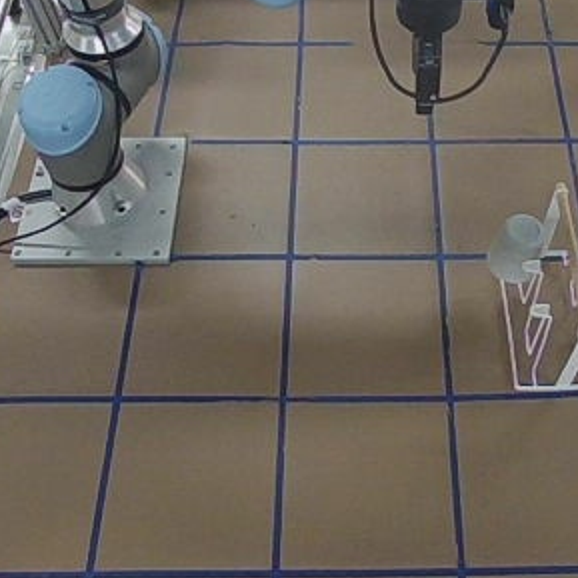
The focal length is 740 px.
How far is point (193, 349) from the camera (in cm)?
110.2
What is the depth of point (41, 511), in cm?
98.4
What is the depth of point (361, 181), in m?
1.254
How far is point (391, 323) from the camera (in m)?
1.122
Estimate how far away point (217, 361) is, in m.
1.092
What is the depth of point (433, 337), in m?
1.109
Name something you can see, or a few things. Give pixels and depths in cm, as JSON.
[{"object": "white wire cup rack", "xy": [557, 325], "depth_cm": 111.3}]
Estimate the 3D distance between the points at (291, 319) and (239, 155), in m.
0.339
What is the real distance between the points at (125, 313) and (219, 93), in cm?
46.2
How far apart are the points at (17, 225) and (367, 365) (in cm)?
62.2
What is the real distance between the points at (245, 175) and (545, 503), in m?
0.711
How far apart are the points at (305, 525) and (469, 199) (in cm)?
58.5
